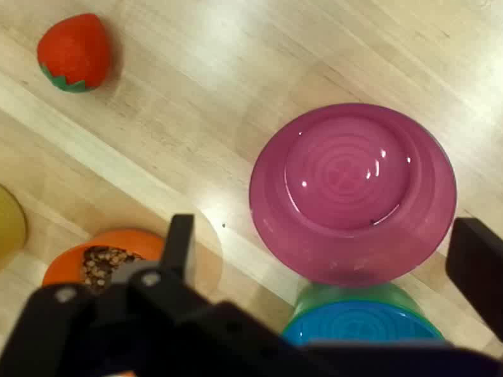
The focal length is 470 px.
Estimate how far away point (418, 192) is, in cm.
30.3
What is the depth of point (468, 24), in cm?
27.2
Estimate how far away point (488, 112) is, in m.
0.29
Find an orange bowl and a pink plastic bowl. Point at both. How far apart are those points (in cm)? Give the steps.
Orange bowl: at (143, 243), depth ≈ 34.5 cm
Pink plastic bowl: at (354, 191), depth ≈ 31.6 cm
Offset across the image ≈ 15.5 cm
Depth offset = 34.5 − 31.6 = 2.9 cm
Distance = √(offset across the image² + depth offset²) = √(15.5² + 2.9²) = 15.8 cm
